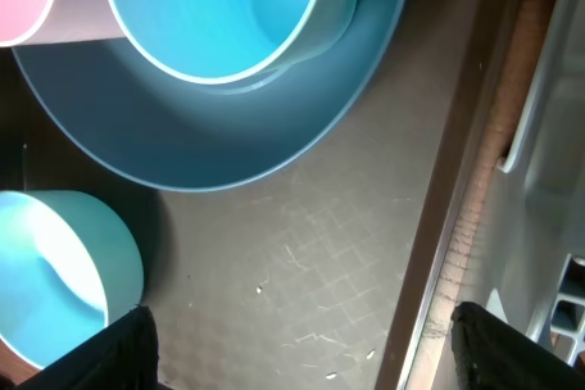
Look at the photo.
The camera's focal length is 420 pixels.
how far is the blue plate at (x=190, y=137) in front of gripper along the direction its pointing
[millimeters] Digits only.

139

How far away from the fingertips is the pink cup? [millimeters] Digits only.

169

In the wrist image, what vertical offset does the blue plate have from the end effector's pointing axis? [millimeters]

up 4

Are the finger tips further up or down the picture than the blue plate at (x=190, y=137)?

down

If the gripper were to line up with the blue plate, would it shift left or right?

left

